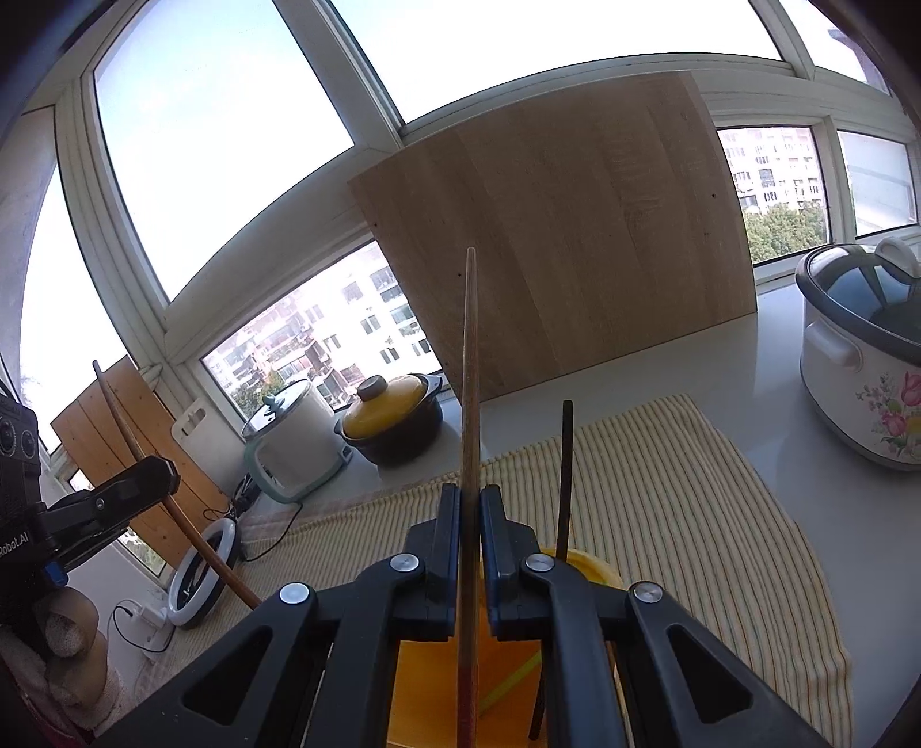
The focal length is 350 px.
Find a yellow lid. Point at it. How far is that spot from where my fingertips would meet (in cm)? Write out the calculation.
Where the fingertips would meet: pixel (466, 494), depth ≈ 12.9 cm
Yellow lid: pixel (385, 403), depth ≈ 52.1 cm
Ahead = object depth - fingertip depth = 52.1 - 12.9 = 39.2 cm
Right of the fingertips ≈ -11.8 cm
Down from the fingertips ≈ -2.8 cm
Distance = sqrt(ahead^2 + right^2 + down^2) = sqrt(39.2^2 + (-11.8)^2 + (-2.8)^2) = 41.0 cm
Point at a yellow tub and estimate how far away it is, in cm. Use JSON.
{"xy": [426, 691], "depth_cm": 17.8}
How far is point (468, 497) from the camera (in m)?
0.118
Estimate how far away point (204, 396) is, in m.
0.722
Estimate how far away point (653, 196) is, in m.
0.392
